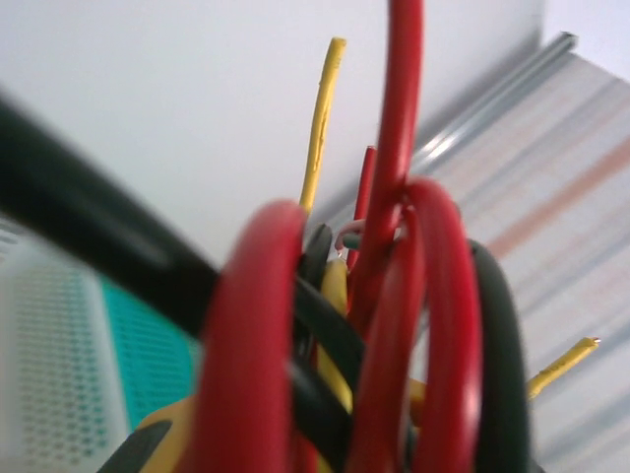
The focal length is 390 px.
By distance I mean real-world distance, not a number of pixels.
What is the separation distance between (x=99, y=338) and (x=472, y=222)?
26.40 inches

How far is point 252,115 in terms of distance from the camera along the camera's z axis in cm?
64.9

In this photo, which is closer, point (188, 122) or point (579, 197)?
point (188, 122)

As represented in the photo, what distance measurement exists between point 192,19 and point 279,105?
19.8cm

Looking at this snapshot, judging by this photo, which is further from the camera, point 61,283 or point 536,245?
point 536,245

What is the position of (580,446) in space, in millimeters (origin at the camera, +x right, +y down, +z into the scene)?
(405, 320, 572)

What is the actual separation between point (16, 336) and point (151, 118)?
1.098 ft

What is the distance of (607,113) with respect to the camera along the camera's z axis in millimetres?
724

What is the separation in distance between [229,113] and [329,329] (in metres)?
0.613

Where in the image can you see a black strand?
(98,236)

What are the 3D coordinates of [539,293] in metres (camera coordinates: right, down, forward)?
(0.403, 0.104, 0.670)

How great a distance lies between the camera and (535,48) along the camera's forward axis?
0.858 m

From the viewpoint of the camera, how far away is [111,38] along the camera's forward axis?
18.68 inches

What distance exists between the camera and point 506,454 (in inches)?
1.73

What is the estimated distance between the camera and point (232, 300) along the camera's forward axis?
0.153 feet

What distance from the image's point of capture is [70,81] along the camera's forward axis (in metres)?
0.486

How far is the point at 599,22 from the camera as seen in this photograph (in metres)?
0.824

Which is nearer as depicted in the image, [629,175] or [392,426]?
[392,426]
